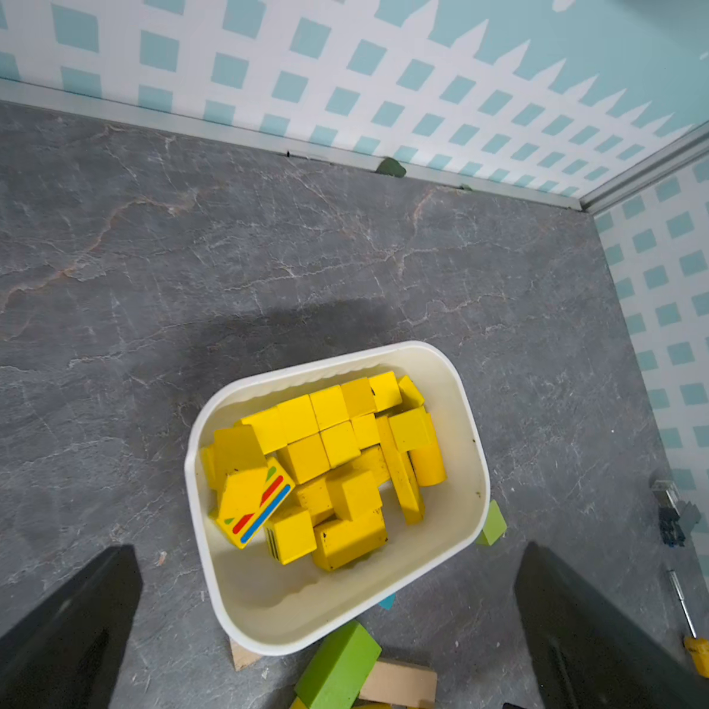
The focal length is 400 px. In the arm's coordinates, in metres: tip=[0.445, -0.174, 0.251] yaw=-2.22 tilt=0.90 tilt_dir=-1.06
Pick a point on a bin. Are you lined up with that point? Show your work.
Bin: at (303, 642)
Where the gripper would land if it went straight down: (195, 524)
Gap right in the image ≈ 0.071 m
Gap up in the image ≈ -0.065 m
Image right, in the arm's axes = (cos(yaw), sin(yaw)) = (cos(-2.22), sin(-2.22)) = (-0.605, -0.797)
Image up, in the arm's axes = (-sin(yaw), cos(yaw)) = (0.797, -0.605)
Move = gap right × image right + gap up × image up = 0.071 × (-0.605, -0.797) + (-0.065) × (0.797, -0.605) = (-0.095, -0.017) m
Target = tip + move = (0.445, -0.174) + (-0.095, -0.017) = (0.350, -0.191) m
Length of the move = √((-0.095)² + (-0.017)²) = 0.097 m
Lined up (within 0.02 m)? 0.097 ≥ 0.02, so no
